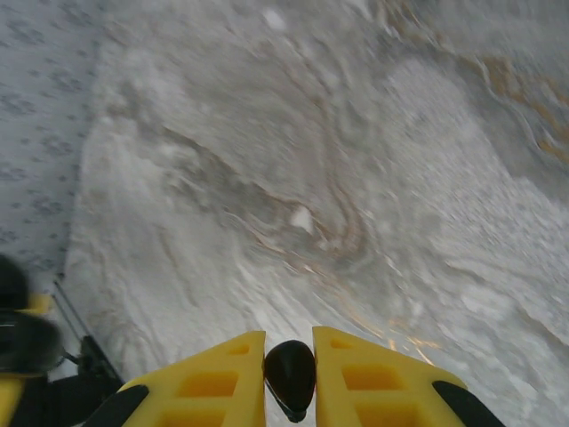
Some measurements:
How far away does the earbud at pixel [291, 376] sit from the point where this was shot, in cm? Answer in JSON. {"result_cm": 8.6}
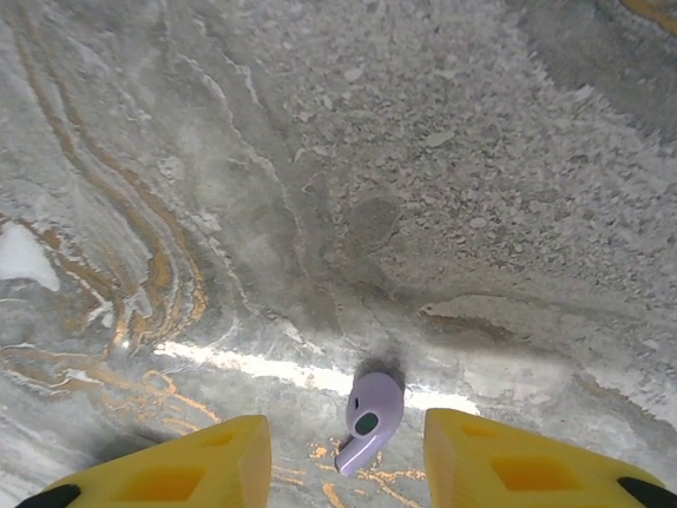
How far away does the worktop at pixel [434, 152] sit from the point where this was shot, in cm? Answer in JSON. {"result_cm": 10.0}
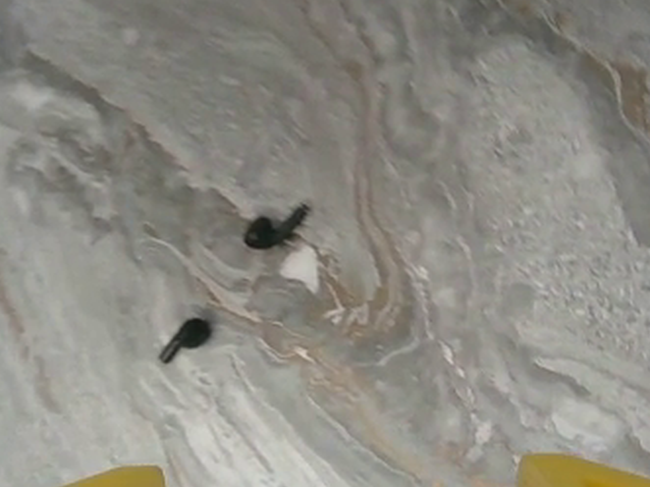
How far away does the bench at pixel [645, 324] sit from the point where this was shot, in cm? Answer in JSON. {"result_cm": 26.4}
